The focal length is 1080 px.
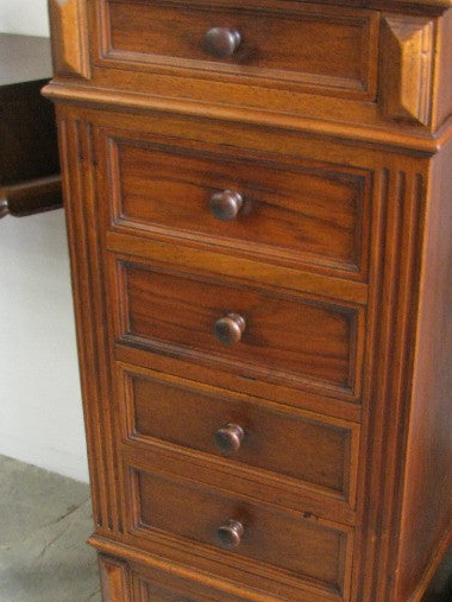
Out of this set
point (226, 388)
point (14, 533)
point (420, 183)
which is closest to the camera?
point (420, 183)

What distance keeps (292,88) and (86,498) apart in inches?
44.5

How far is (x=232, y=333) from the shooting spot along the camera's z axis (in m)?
1.18

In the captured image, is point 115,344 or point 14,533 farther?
point 14,533

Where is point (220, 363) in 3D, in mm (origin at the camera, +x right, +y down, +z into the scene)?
(-6, 72, 1229)

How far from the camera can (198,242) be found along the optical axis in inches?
46.4

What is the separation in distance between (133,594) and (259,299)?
0.53 m

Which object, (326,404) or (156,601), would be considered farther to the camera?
(156,601)

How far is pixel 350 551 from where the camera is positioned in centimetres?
125

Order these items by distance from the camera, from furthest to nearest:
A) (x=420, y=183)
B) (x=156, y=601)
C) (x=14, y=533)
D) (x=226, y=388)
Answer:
(x=14, y=533) → (x=156, y=601) → (x=226, y=388) → (x=420, y=183)

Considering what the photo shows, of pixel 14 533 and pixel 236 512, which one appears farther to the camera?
pixel 14 533

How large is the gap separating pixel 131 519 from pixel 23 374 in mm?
672

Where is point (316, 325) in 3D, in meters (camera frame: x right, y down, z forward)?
(0.10, 0.03, 1.16)

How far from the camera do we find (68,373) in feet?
6.39

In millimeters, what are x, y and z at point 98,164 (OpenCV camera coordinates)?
(-141, -150, 1200)

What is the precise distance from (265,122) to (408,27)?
171mm

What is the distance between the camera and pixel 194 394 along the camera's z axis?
4.19 ft

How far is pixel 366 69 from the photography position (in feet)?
3.33

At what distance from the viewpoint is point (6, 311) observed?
1965mm

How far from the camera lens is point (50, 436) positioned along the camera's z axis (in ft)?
6.69

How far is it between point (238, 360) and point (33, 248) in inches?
29.9

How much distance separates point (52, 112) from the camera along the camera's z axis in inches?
59.0

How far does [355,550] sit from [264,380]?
0.76 feet
